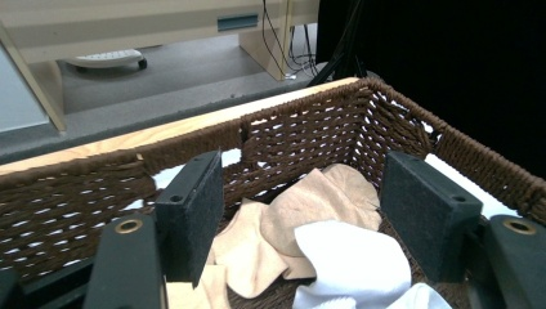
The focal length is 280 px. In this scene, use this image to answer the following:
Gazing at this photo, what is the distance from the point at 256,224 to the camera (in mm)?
271

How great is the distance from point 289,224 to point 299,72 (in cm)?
162.5

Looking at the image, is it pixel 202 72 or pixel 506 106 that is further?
pixel 202 72

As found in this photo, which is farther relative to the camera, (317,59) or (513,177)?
(317,59)

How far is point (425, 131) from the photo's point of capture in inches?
9.70

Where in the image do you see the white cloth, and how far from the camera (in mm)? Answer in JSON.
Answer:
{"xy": [348, 256], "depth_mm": 204}

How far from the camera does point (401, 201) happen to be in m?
0.09

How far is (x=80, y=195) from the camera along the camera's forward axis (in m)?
0.20

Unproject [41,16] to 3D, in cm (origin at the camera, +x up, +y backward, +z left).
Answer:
(50.3, -100.7, 83.9)

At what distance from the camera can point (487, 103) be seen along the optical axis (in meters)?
1.08

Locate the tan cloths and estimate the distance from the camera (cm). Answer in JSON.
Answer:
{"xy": [303, 206], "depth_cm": 27.7}

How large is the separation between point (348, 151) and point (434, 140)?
0.345 feet

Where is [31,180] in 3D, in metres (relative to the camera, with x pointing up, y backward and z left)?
(-0.017, -0.176, 0.154)

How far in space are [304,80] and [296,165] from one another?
1.50 meters

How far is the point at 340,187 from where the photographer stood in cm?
30.6

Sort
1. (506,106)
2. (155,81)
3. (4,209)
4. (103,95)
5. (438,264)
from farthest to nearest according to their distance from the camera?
(155,81), (103,95), (506,106), (4,209), (438,264)

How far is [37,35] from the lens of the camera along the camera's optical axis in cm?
103.5

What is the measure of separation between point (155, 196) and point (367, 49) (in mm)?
1419

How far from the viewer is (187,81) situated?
64.31 inches
